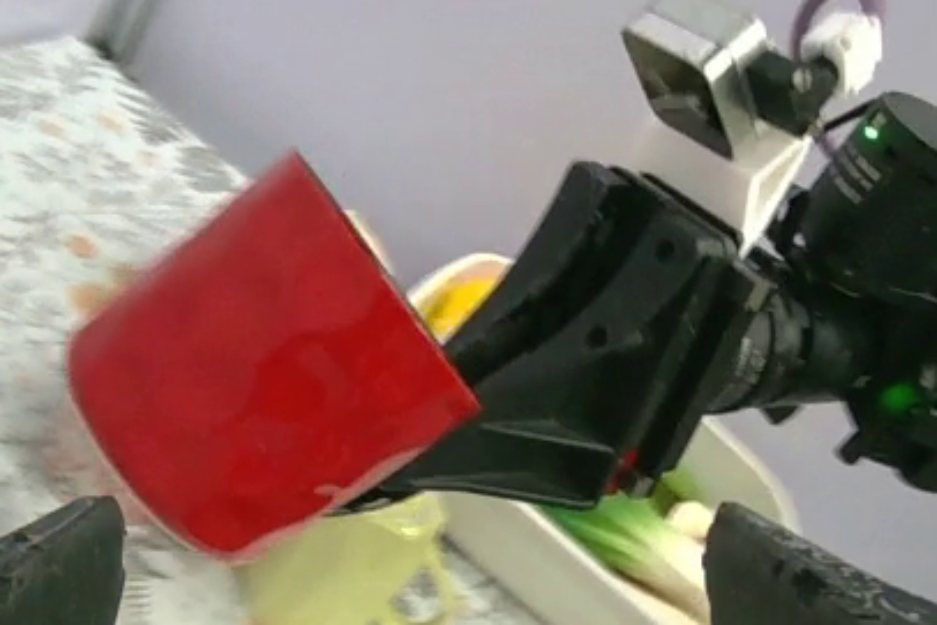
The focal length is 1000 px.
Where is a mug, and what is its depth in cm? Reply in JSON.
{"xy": [271, 374], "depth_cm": 24.2}
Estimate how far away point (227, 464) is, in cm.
24.6
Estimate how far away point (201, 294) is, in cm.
24.4
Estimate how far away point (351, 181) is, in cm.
90.5
